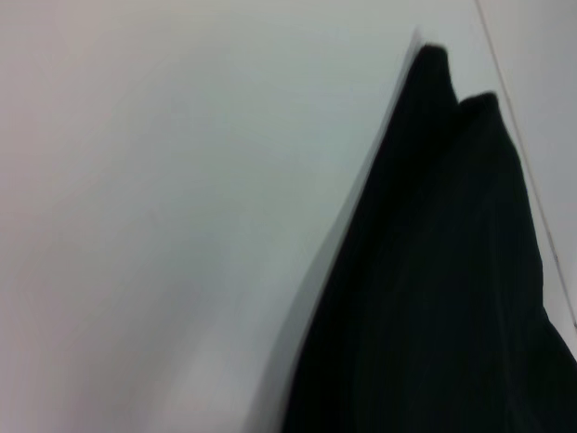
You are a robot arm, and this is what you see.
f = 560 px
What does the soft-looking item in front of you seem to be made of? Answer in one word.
Fabric
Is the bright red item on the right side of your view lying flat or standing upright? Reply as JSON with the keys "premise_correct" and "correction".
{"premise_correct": false, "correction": "The item on the right side is black, not bright red."}
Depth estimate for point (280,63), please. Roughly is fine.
About 18 centimeters from the camera.
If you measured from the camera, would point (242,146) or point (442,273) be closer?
Closer: point (242,146)
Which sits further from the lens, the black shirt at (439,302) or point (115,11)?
My answer is the black shirt at (439,302).
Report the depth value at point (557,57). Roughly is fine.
Roughly 48 centimeters from the viewpoint.
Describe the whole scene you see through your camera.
A dark, black piece of cloth lies on a smooth, pale surface, filling much of the lower right of the view. The rest of the surface looks empty, with a thin line running along it near the right edge. The image is somewhat blurry.
